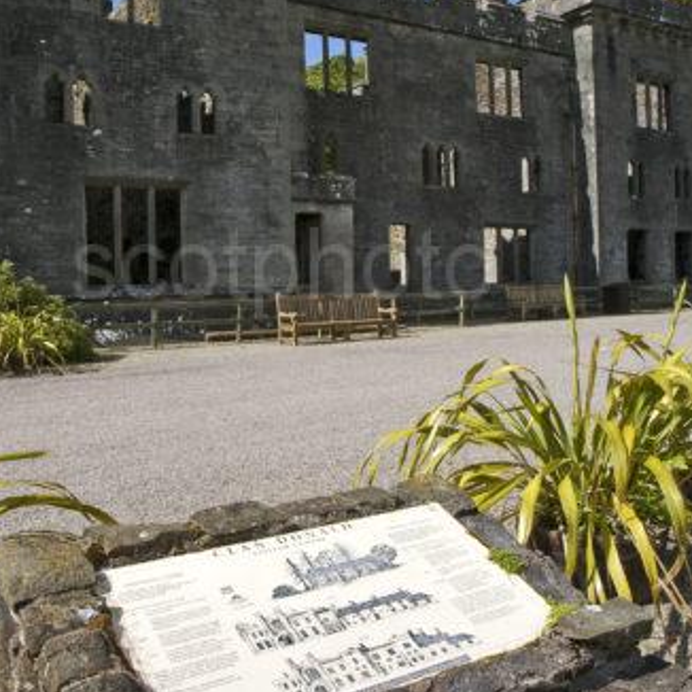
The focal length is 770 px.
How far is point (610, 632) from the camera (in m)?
2.121
